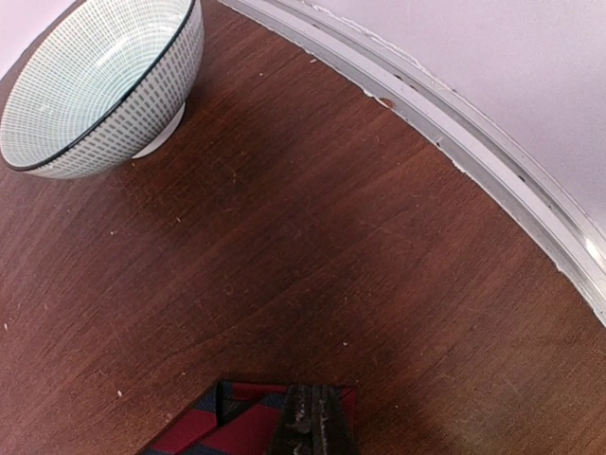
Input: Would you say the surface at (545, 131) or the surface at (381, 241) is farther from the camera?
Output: the surface at (545, 131)
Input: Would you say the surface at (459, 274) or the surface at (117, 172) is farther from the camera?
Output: the surface at (117, 172)
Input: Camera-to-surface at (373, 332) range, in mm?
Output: 107 mm
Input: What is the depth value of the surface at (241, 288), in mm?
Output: 119 mm
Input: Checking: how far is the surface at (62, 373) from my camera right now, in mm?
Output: 121 mm
